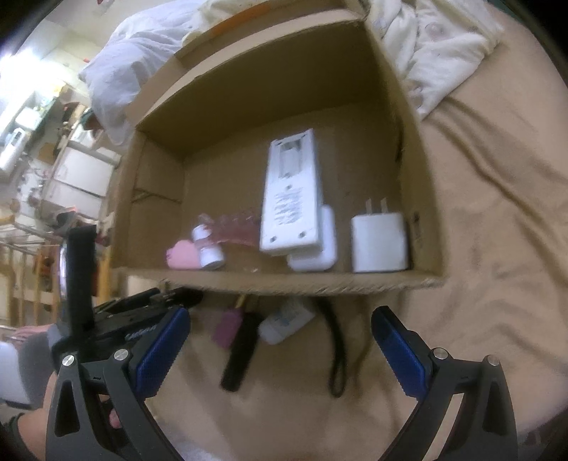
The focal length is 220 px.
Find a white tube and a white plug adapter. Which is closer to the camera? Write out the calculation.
White tube: pixel (284, 325), depth ~ 16.9 cm
White plug adapter: pixel (378, 243), depth ~ 14.6 cm
Depths: 14.6 < 16.9
Closer to the camera: white plug adapter
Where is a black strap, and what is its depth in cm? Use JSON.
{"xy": [337, 355], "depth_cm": 15.7}
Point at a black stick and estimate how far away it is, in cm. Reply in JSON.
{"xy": [241, 355], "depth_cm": 18.9}
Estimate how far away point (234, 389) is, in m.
0.18
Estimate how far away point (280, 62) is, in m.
0.14
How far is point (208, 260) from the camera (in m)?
0.22
